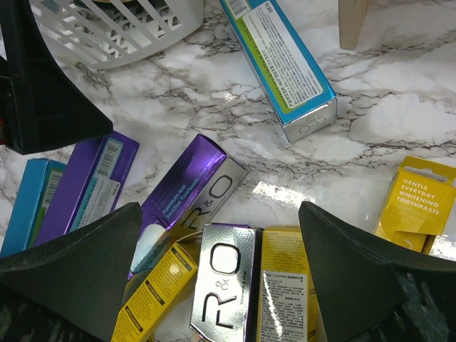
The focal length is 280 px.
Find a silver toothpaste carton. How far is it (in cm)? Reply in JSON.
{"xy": [225, 299], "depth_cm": 21.0}
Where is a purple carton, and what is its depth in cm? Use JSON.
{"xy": [87, 192], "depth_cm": 29.4}
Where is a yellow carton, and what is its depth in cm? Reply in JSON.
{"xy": [418, 203], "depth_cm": 18.4}
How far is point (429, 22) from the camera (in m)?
0.247
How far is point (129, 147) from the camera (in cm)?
32.4
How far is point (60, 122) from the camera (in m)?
0.215
